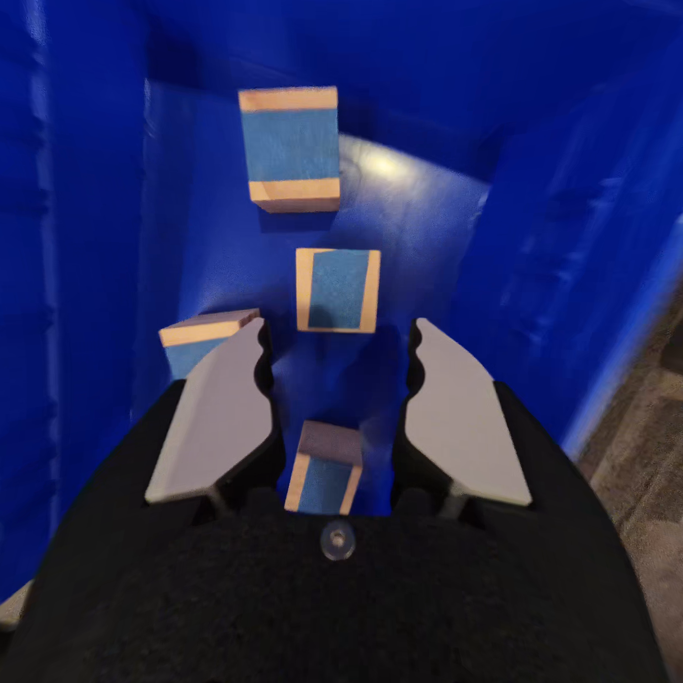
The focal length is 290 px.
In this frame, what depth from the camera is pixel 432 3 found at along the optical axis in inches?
3.57

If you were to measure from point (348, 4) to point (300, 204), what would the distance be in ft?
0.219

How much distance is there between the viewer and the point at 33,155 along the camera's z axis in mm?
102

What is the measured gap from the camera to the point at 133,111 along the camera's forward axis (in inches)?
5.41

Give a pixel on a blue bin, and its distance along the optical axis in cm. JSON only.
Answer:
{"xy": [554, 185], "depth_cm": 11.5}

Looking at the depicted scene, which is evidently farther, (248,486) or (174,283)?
(174,283)

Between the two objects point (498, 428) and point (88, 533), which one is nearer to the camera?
point (88, 533)

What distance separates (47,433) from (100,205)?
110mm

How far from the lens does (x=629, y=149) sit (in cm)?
8.8

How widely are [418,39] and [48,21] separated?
12.8 centimetres

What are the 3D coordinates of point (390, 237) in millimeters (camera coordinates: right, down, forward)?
(28, -60, 165)

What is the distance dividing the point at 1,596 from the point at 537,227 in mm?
293

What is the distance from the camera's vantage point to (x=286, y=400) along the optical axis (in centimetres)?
19.4

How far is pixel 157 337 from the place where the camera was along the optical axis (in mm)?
180

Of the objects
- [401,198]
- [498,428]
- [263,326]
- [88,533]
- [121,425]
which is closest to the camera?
[88,533]

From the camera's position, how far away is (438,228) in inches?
6.47

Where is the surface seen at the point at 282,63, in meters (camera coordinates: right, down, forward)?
(-0.027, -0.129, 0.133)

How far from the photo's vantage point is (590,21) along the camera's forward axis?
0.276 feet
